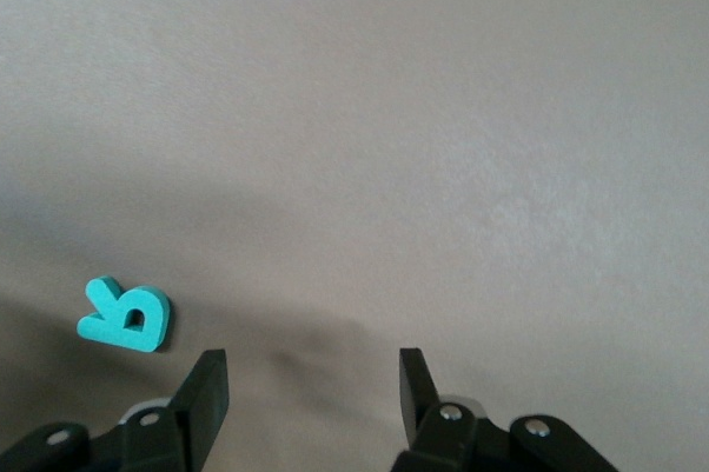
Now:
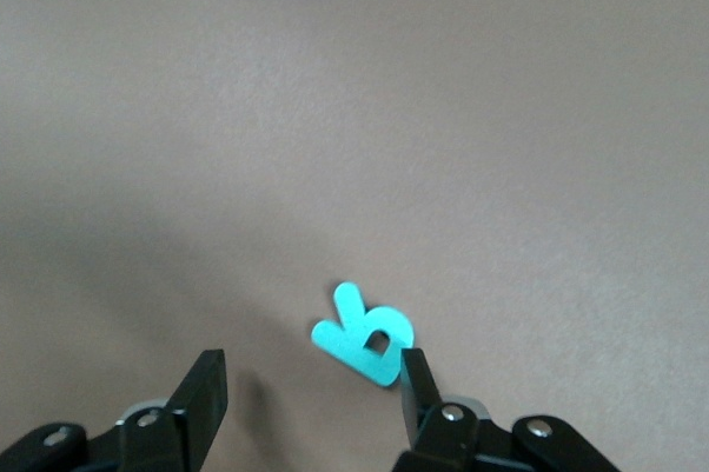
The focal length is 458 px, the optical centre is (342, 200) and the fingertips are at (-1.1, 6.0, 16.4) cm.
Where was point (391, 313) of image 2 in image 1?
[141, 293]
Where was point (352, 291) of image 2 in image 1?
[100, 284]
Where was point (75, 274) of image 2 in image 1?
out of view
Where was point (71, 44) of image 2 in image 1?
out of view
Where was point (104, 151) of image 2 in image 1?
out of view
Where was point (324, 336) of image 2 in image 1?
[87, 327]
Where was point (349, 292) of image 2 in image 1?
[97, 285]
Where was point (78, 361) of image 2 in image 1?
out of view
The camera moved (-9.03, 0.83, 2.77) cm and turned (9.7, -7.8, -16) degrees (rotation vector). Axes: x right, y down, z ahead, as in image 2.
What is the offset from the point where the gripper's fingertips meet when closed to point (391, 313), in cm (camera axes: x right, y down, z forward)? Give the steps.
Match in image 1: (141, 293)
Lens distortion: small
With the camera's turn undone = (141, 293) rotated by (-9.7, 7.8, 16) degrees = (177, 318)
Disparity in x = 177 - 391 = -214 px
Pixels from centre = 177 - 342 = -165 px
Depth = (focal length × move right - pixels from centre × move ahead) / disparity = (458 × (-9.03) - (-165) × 2.77) / (-214) = (-4135.74 - (-457.05)) / (-214) = -3678.69 / (-214) = 17.2 cm
Right of the camera = (x - centre x) × depth / focal length = (391 - 342) × 17.2 / 458 = 1.8 cm
Down from the camera = (y - centre y) × depth / focal length = (313 - 200) × 17.2 / 458 = 4.2 cm
From the fingertips = (right, down, depth) - fingertips = (1.8, 4.2, 17.2) - (-1.1, 6.0, 16.4) = (2.9, -1.8, 0.8) cm
Is that point where the fingertips would close? maybe
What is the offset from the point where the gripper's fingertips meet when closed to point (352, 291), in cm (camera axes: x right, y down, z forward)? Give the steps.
Match in image 1: (100, 284)
Lens distortion: small
With the camera's turn undone = (100, 284) rotated by (-9.7, 7.8, 16) degrees = (144, 298)
Disparity in x = 144 - 352 = -208 px
Pixels from centre = 144 - 342 = -198 px
Depth = (focal length × move right - pixels from centre × move ahead) / disparity = (458 × (-9.03) - (-198) × 2.77) / (-208) = (-4135.74 - (-548.46)) / (-208) = -3587.28 / (-208) = 17.2 cm
Right of the camera = (x - centre x) × depth / focal length = (352 - 342) × 17.2 / 458 = 0.4 cm
Down from the camera = (y - centre y) × depth / focal length = (291 - 200) × 17.2 / 458 = 3.4 cm
From the fingertips = (right, down, depth) - fingertips = (0.4, 3.4, 17.2) - (-1.1, 6.0, 16.4) = (1.5, -2.6, 0.8) cm
Is that point where the fingertips would close? no
